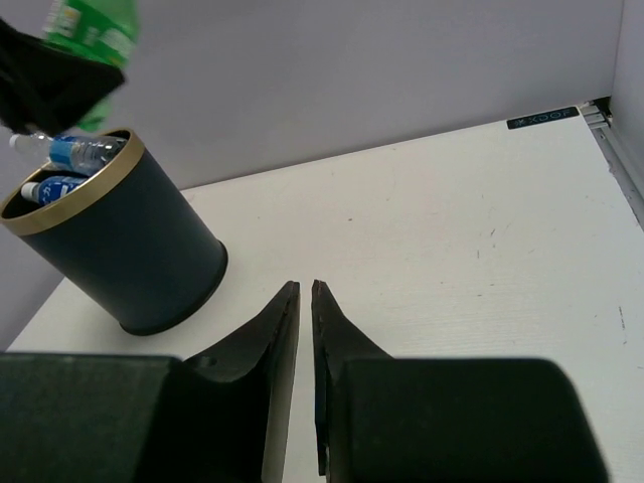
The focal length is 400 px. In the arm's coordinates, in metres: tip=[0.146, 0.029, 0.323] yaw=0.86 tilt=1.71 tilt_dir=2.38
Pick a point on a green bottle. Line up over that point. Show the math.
Green bottle: pixel (93, 29)
Where the gripper would land: below the picture
Offset right in the picture ≈ -0.157 m
Offset up in the picture ≈ 0.248 m
Picture right, in the arm's axes = (cos(yaw), sin(yaw)) = (cos(0.86), sin(0.86)) = (0.652, 0.758)
Picture up, in the arm's axes = (-sin(yaw), cos(yaw)) = (-0.758, 0.652)
Move = offset right · picture right + offset up · picture up = -0.157 · (0.652, 0.758) + 0.248 · (-0.758, 0.652) = (-0.290, 0.043) m
Goal = tip + move = (0.146, 0.029) + (-0.290, 0.043) = (-0.144, 0.072) m
Distance to move = √((-0.290)² + 0.043²) = 0.293 m
Lined up to begin with (within 0.02 m)? 0.293 ≥ 0.02, so no
